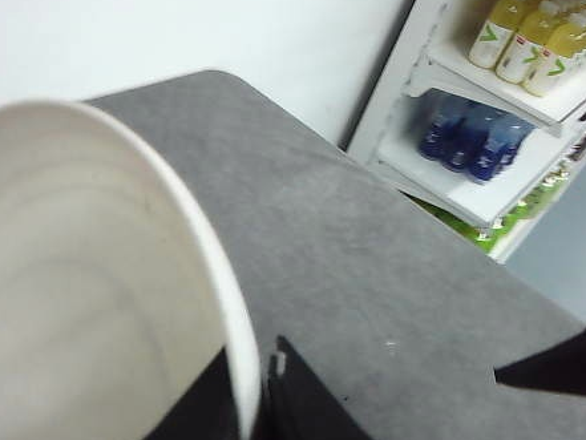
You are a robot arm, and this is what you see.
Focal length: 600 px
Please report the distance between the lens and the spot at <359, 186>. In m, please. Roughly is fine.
About 0.89 meters from the camera.
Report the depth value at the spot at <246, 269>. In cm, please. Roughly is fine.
Around 69 centimeters.
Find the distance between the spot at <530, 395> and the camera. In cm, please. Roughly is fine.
69 centimeters.
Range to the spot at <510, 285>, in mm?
The depth is 837 millimeters.
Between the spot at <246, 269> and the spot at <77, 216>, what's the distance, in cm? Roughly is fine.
I'd say 53 centimeters.
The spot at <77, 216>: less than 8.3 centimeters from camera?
no
